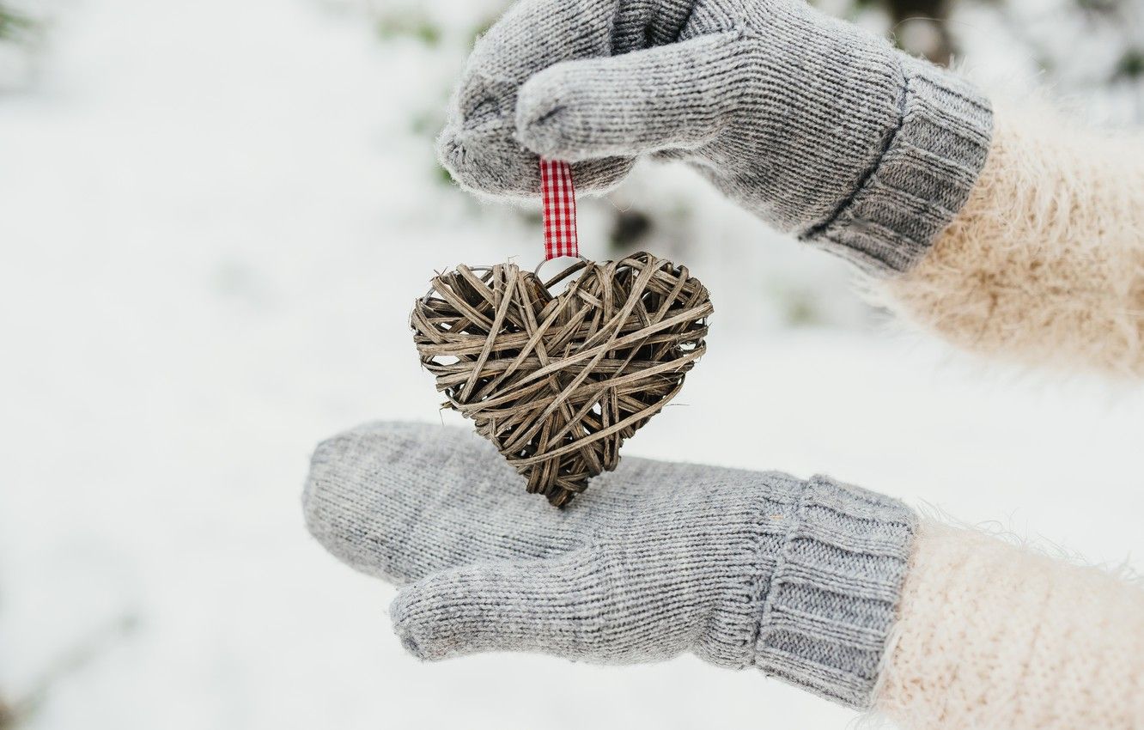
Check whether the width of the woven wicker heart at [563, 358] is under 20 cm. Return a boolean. true
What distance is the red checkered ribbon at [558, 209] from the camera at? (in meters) around 0.442 m
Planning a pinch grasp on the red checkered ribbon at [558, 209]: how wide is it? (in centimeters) around 1.2 cm
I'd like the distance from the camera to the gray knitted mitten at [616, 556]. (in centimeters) around 45.1 cm
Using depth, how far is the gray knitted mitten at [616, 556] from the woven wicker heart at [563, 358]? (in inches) around 3.4 in
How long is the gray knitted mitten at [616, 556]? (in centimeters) around 24.3 cm
